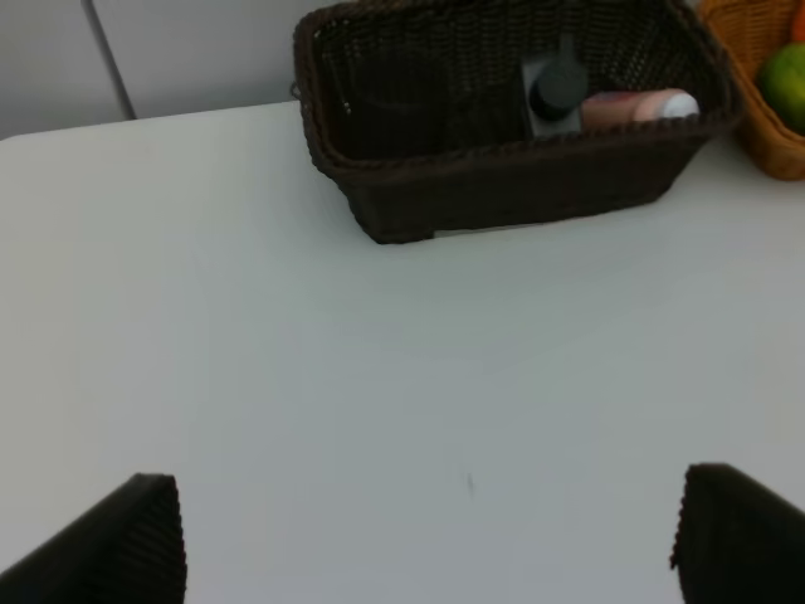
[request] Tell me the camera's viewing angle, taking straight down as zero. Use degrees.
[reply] 35
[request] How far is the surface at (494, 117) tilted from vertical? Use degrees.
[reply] 89
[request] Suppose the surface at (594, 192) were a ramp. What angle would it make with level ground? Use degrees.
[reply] 78
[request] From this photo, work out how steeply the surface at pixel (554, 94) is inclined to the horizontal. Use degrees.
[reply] 56
